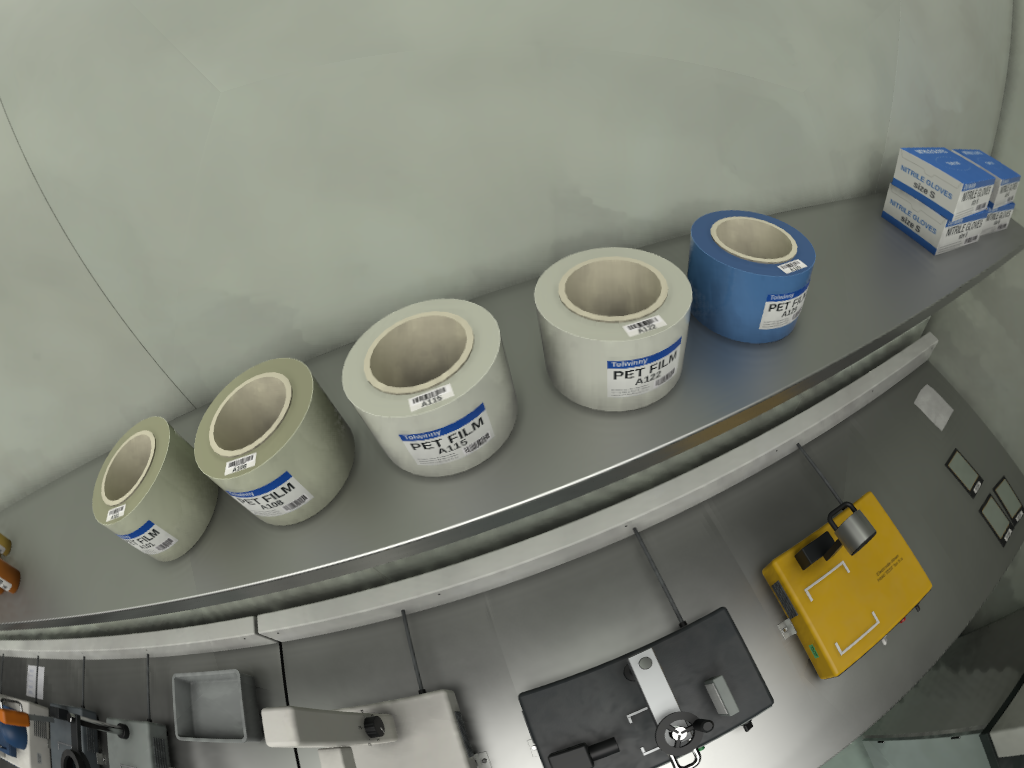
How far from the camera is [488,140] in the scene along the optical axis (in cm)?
36.0

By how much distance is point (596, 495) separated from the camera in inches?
36.32

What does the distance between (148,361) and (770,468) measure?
1.249 m

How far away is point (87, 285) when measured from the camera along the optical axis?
0.291 meters

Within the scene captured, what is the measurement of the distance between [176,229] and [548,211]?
38.3 cm

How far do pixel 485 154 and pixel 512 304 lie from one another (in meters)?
0.161

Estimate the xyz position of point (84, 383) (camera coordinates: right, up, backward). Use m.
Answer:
(-0.542, 0.001, -0.355)

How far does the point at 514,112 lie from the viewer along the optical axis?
347mm

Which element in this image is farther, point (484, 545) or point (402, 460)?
point (484, 545)

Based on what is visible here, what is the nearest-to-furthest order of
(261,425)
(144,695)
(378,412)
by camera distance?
(378,412) → (261,425) → (144,695)

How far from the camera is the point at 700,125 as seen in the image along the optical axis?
399mm

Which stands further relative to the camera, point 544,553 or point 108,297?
point 544,553

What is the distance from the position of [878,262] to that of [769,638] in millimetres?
751

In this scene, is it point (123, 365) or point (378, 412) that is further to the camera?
point (123, 365)

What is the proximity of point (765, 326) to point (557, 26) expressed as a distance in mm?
333

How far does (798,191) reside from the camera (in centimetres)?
50.1

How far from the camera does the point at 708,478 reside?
870 mm

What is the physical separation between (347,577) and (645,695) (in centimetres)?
68.2

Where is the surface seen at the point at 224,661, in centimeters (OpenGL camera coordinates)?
(-77.0, -74.4, -80.4)

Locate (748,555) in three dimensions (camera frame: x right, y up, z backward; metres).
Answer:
(0.535, -0.388, -0.821)

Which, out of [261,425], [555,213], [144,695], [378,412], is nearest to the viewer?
[378,412]

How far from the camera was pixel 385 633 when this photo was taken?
2.778ft

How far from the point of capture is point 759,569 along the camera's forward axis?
793mm
